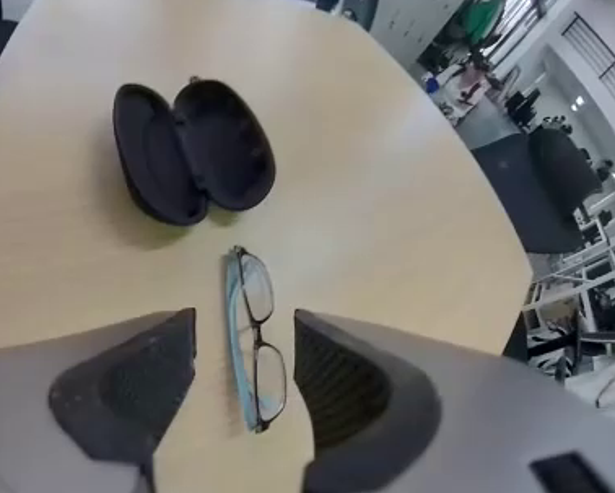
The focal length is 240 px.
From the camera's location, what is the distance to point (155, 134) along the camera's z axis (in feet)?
0.621

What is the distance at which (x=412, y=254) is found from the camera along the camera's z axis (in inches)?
13.51

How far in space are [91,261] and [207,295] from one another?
10.1 centimetres

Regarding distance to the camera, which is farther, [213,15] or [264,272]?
[213,15]

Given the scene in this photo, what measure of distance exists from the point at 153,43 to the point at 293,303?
0.413 m

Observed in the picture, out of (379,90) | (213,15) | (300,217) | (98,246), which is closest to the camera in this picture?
(98,246)

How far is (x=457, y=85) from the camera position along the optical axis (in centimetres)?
185.2

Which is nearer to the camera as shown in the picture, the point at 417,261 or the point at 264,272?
the point at 264,272

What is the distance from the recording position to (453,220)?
1.415ft

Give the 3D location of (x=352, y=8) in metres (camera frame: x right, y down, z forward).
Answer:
(0.430, -1.612, 1.279)

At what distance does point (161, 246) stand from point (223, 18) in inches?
18.81

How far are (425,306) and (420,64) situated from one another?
374.3cm

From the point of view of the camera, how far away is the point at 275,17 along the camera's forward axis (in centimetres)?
43.0

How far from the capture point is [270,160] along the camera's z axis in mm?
237

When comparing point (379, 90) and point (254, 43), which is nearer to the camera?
point (254, 43)

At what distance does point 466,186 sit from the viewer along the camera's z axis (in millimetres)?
514

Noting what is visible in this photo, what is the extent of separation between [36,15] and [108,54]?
22.1cm

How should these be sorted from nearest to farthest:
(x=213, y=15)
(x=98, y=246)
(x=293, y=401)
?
(x=98, y=246) → (x=293, y=401) → (x=213, y=15)

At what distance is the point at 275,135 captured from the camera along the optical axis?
0.962ft

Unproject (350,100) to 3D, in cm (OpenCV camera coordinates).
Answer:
(9.2, -26.4, 41.3)

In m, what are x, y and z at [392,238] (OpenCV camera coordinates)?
(0.113, -0.009, 0.334)

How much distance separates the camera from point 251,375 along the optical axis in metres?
0.197

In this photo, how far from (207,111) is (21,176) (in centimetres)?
20.8
